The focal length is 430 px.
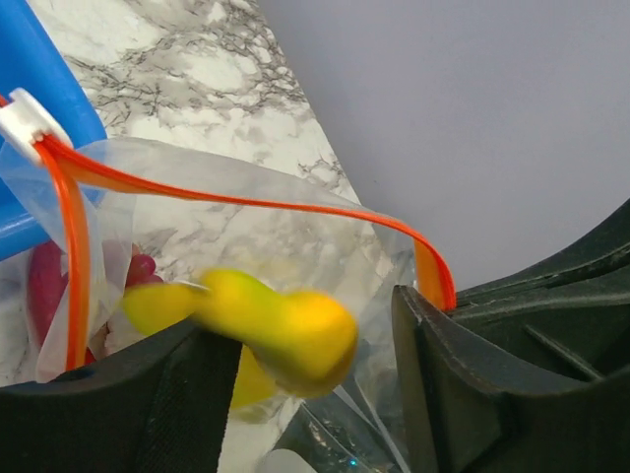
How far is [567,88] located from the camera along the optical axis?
1.567 feet

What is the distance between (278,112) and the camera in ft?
1.726

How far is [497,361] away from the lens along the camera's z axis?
80 mm

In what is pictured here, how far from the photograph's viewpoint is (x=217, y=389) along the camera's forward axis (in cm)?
11.2

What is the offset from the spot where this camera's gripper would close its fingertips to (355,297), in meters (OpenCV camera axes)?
(0.051, 0.057, 0.392)

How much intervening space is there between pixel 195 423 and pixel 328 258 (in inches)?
16.83

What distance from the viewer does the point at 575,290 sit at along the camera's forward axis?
149 millimetres

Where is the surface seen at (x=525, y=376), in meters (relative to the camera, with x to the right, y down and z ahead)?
(0.035, 0.023, 0.068)

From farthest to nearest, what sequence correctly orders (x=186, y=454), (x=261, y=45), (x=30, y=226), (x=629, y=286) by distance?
(x=261, y=45) > (x=30, y=226) > (x=629, y=286) > (x=186, y=454)

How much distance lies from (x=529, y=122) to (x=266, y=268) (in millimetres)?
366

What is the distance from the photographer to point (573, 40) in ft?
1.496

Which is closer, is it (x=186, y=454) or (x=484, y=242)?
(x=186, y=454)

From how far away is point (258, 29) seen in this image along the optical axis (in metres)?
0.545

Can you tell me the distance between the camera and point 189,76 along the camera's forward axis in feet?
1.417

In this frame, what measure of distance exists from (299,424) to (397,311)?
310mm

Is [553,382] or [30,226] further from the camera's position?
[30,226]

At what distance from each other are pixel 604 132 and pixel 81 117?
530 mm

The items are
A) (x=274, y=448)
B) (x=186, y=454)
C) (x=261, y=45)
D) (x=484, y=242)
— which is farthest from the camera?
(x=484, y=242)

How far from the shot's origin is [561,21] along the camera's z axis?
17.87 inches

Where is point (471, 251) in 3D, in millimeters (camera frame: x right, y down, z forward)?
(233, 23, 623)

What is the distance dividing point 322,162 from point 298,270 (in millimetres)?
168

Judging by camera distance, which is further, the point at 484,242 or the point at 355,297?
the point at 484,242

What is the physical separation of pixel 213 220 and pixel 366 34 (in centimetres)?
33.7

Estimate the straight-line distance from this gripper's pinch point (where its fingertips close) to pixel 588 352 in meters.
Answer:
0.109

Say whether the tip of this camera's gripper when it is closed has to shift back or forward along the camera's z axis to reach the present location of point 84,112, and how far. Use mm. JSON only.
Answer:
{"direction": "forward", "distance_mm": 51}

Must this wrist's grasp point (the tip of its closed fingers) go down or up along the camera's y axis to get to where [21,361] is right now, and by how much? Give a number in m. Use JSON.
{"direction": "down", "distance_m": 0.054}

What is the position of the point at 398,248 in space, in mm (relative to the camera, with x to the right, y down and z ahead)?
(131, 19, 665)
